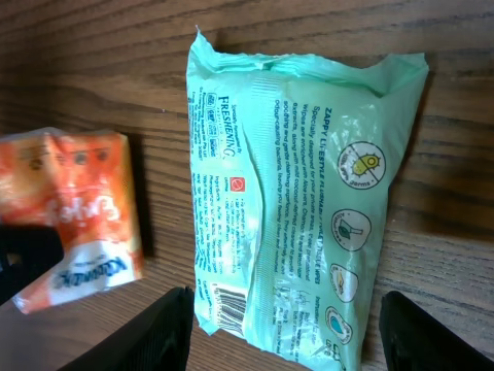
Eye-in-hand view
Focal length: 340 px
is the barcode more right than the gripper fingers
Answer: No
To aim straight at the green packet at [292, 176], how far up or down in the end effector's frame should the gripper travel? Reply in plain English.
Answer: Offset is 3.1cm up.
By how much should the gripper move forward to bring its tips level with the green packet? Reply in plain English.
Answer: Approx. 2.2cm.
How much do I need to move up or down, in my own frame, to center the gripper on the barcode? Reply in plain English.
Answer: Shift 3.2cm down to line up.
How far is it, along the gripper's heading, from the fingertips to the barcode? Reply in plain English.
Answer: About 3.2cm.
Work out how far left or right the green packet is from the claw. Reply in plain English.
Answer: 0.1cm right, approximately.
